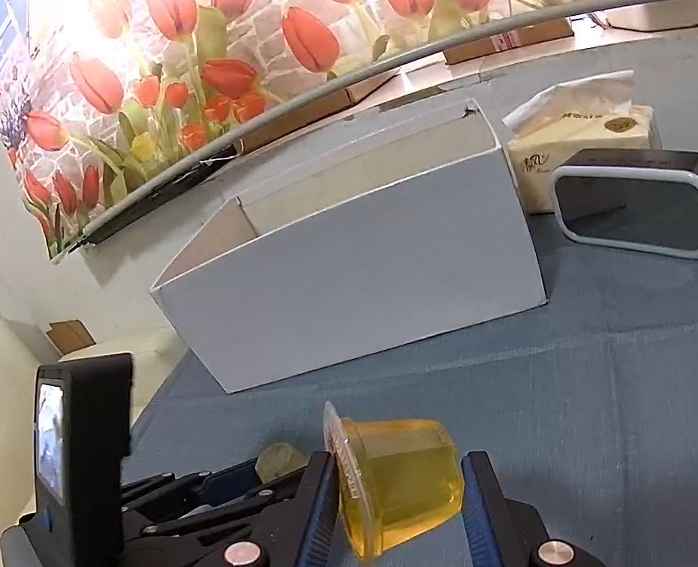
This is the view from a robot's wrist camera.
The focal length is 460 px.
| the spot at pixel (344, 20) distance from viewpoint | 0.526 m |
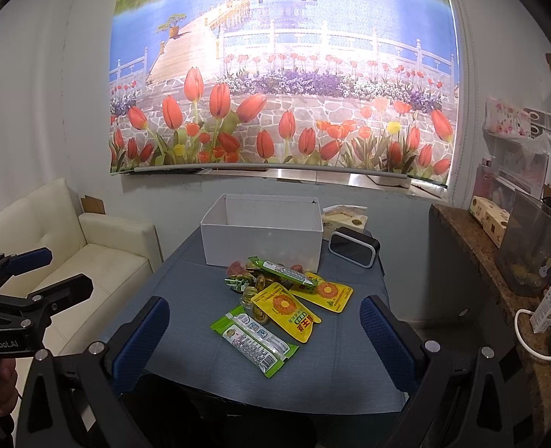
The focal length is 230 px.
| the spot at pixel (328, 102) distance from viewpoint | 0.667 m |
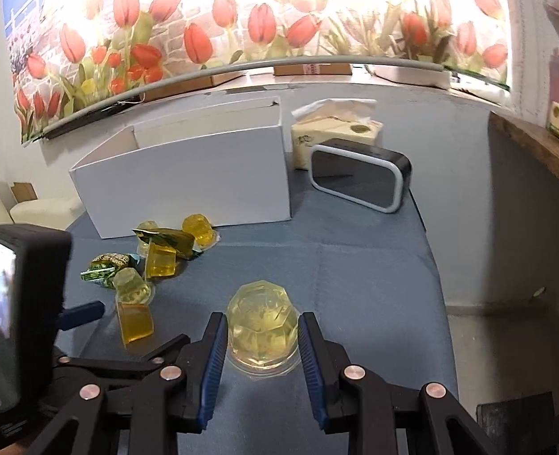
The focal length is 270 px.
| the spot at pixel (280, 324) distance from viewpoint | 0.109 m |
